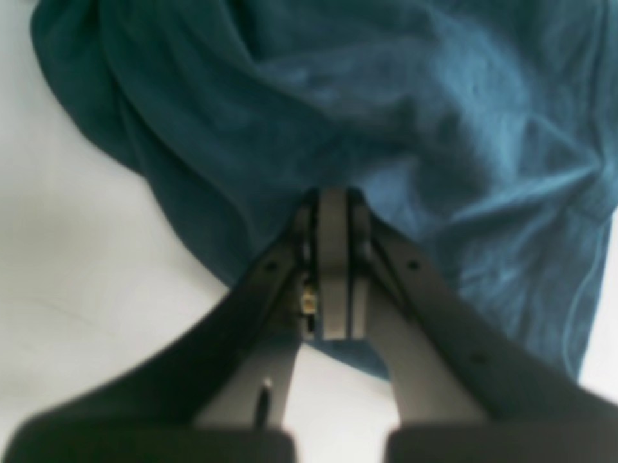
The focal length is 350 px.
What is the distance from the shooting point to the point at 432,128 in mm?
104

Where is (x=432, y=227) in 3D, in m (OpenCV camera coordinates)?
(0.042, -0.001, 0.116)

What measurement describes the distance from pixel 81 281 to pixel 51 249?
19 millimetres

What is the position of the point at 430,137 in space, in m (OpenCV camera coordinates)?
(0.038, -0.029, 0.106)

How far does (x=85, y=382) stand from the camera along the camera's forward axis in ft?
0.47

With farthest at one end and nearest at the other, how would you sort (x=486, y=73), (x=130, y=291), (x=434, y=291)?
1. (x=130, y=291)
2. (x=486, y=73)
3. (x=434, y=291)

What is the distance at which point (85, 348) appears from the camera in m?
0.14

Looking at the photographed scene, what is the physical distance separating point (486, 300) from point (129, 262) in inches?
5.40

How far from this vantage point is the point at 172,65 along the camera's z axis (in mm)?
126

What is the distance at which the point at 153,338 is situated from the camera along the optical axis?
0.14m

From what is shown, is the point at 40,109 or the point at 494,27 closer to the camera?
the point at 494,27

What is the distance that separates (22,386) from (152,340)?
53mm

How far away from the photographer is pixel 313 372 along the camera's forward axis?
0.437ft

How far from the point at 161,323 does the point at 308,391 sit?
62 mm

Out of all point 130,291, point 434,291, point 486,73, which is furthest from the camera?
point 130,291

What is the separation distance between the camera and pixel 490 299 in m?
0.12

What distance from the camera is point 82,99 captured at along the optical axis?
140mm

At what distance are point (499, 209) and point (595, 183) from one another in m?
0.03

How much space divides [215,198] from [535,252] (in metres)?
0.11

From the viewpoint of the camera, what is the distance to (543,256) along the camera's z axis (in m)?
0.12

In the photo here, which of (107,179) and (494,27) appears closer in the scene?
(494,27)

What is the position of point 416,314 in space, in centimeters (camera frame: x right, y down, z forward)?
(2.1, 1.6, 6.6)

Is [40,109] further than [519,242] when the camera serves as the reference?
Yes
